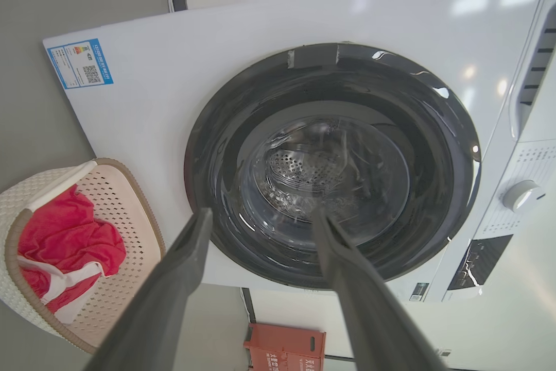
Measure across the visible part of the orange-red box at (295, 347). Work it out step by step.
Real size ~ 50.8 cm
Opposite edges: (245, 347), (324, 347)
Size in the image = 324 - 245 = 79 px
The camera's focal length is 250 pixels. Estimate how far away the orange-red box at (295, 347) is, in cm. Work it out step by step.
Depth = focal length * real size / size in the image = 250 * 50.8 / 79 = 160.8 cm
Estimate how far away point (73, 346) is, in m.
0.49
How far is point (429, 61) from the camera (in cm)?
33.3
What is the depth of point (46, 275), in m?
0.35
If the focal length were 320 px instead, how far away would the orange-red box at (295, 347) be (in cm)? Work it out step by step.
Depth = focal length * real size / size in the image = 320 * 50.8 / 79 = 205.8 cm
